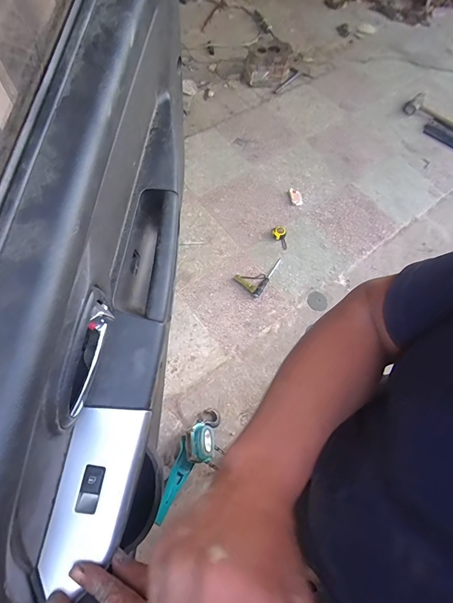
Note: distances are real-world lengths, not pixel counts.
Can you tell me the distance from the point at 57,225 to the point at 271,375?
4.209ft

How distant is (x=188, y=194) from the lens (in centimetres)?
177.3

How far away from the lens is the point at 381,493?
28.2cm

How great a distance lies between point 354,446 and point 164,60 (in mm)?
535

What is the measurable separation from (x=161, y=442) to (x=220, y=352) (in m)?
0.43

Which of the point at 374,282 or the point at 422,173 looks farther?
the point at 422,173

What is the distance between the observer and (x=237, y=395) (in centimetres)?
142.1

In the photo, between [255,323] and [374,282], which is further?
[255,323]

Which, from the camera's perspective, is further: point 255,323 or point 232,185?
point 232,185

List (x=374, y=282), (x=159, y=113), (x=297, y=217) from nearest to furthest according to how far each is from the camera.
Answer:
(x=374, y=282) → (x=159, y=113) → (x=297, y=217)

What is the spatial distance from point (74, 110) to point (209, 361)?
48.71 inches

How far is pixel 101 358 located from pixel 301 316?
1278mm

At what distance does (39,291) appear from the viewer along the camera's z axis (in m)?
0.26

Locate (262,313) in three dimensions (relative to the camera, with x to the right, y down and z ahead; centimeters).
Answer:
(16.6, 5.8, 155.8)

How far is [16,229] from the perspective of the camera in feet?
0.87

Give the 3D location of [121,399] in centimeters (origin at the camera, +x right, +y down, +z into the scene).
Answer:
(-11.6, 10.8, 37.6)

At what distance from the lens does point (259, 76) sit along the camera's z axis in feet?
7.10

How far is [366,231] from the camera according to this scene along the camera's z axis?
177.7 centimetres

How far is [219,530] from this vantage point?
217 millimetres

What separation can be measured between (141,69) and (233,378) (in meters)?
1.22

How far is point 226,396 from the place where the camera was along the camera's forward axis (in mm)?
1416

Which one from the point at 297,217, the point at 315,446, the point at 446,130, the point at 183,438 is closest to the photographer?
the point at 315,446

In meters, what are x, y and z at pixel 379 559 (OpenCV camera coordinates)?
(0.122, 0.206, 0.273)
